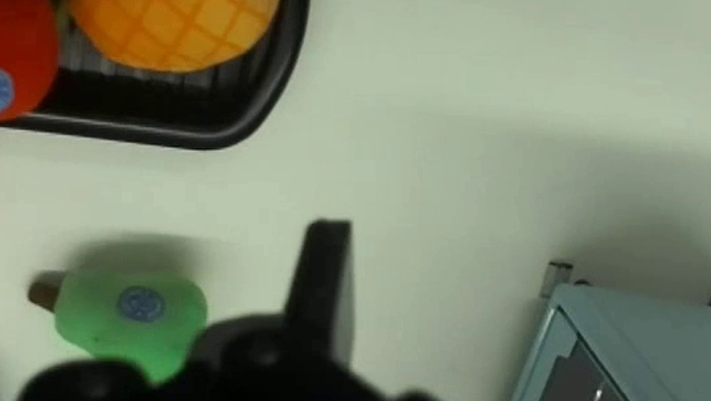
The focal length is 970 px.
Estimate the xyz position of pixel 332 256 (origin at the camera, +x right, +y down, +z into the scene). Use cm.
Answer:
(-0.3, 0.8, 14.3)

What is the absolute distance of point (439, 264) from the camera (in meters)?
0.622

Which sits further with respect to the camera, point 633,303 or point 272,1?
point 633,303

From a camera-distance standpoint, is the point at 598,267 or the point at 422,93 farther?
the point at 598,267

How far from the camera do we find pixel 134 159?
550mm

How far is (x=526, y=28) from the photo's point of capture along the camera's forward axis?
0.564 meters

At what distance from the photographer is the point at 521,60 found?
572mm

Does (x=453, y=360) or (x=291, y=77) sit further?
(x=453, y=360)

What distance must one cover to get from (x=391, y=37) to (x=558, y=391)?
0.789 feet

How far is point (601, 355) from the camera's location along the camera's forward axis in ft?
1.843

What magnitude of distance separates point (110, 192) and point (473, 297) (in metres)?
0.240

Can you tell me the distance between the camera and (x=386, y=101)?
22.28 inches

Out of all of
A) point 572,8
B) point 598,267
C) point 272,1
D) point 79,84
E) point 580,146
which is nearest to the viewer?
point 272,1

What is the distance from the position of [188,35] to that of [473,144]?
21.0 centimetres

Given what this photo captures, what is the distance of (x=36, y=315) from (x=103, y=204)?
7.9 centimetres

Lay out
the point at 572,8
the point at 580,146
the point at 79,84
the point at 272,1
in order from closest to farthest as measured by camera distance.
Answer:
the point at 272,1 < the point at 79,84 < the point at 572,8 < the point at 580,146

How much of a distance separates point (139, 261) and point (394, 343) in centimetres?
17.3

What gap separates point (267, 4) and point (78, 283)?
0.652ft

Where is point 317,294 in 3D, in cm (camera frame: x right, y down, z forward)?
(-0.5, 1.3, 13.3)

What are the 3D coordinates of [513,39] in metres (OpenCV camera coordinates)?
(0.094, -0.096, 0.565)

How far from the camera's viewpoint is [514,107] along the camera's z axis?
23.02 inches

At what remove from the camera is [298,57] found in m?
0.544

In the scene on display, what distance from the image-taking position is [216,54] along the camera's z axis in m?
0.464
